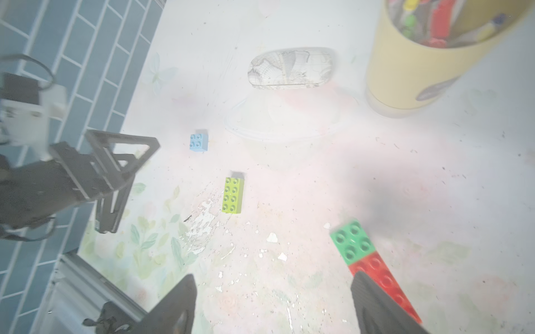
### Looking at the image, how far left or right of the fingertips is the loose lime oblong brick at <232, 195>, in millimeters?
Left: 75 millimetres.

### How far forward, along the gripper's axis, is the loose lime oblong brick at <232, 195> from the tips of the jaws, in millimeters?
244 millimetres.

